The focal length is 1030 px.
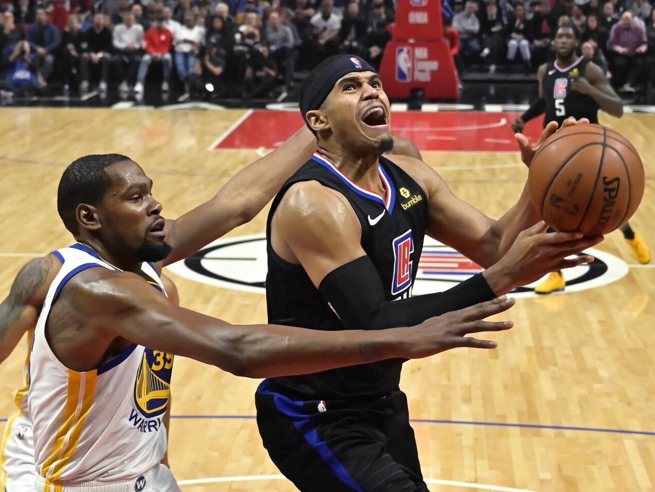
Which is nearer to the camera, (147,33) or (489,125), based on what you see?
(489,125)

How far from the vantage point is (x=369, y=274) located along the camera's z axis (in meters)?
3.43

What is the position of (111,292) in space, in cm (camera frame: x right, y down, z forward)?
(-63, 14, 302)

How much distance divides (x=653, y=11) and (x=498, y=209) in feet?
33.3

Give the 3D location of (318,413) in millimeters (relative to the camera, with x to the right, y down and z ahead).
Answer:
(-32, 604, 3723)

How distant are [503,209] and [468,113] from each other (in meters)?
6.65

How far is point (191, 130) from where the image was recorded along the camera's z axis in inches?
631

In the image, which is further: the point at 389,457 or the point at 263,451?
the point at 263,451

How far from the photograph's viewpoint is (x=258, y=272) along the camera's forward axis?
907cm

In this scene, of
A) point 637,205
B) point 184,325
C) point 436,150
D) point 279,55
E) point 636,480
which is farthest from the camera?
point 279,55

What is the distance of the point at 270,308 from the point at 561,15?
676 inches

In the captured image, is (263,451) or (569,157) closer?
(569,157)

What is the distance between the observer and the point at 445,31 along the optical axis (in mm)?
19098

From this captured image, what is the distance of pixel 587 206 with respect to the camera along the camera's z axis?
3374mm

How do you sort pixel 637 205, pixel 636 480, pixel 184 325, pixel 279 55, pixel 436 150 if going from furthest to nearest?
pixel 279 55, pixel 436 150, pixel 636 480, pixel 637 205, pixel 184 325

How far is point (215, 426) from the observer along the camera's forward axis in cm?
609

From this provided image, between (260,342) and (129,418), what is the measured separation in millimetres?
768

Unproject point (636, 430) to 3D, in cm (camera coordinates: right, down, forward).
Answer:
(180, 107, 599)

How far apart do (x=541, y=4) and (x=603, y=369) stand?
14424 millimetres

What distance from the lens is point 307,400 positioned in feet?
12.3

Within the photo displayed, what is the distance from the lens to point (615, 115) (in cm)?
943

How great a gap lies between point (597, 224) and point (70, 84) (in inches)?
728

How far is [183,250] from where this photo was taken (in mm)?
4222
